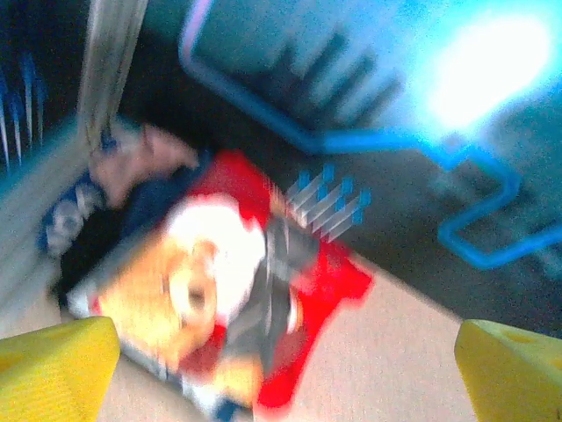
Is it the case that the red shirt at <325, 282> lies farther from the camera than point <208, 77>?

no

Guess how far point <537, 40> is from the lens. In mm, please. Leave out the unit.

344

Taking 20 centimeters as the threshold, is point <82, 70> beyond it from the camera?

yes

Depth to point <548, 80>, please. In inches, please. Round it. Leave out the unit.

14

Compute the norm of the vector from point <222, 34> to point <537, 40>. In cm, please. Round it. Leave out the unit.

34

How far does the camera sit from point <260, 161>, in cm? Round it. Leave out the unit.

54

